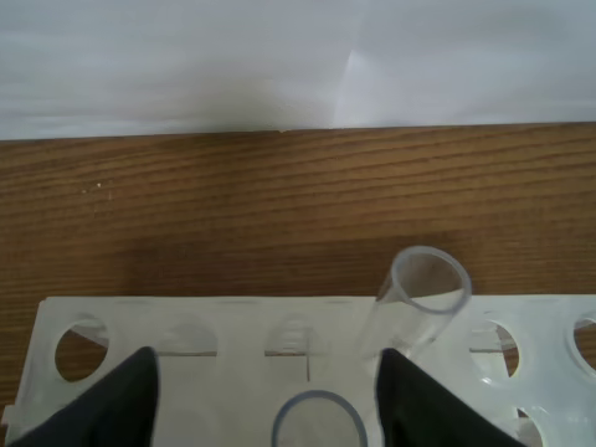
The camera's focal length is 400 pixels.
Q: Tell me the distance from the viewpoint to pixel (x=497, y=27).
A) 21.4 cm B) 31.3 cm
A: A
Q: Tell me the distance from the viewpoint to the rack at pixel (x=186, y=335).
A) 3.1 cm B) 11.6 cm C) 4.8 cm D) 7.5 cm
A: B
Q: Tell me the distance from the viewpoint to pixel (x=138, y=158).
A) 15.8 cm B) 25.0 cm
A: B
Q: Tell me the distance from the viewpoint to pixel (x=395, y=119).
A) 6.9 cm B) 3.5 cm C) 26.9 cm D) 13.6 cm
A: C
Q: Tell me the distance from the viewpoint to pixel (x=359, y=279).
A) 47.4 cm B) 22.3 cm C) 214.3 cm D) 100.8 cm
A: B
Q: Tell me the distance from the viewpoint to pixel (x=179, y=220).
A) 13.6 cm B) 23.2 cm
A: B
